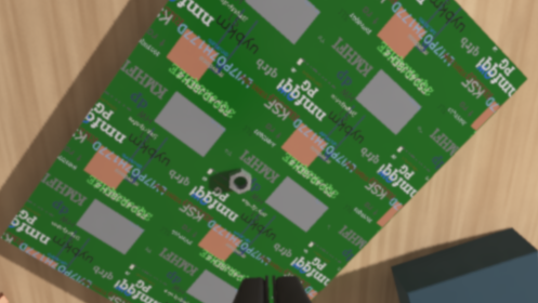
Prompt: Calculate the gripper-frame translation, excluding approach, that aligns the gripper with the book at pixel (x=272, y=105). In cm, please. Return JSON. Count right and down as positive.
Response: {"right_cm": 0.3, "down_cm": -2.8}

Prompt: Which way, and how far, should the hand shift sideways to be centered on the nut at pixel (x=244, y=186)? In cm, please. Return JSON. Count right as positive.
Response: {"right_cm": -1.0}

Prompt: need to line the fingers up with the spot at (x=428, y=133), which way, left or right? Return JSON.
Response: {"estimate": "right"}

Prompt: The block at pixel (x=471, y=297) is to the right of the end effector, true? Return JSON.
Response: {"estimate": true}

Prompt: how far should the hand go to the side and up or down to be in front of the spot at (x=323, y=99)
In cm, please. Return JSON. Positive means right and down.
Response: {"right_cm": 2.6, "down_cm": -3.0}

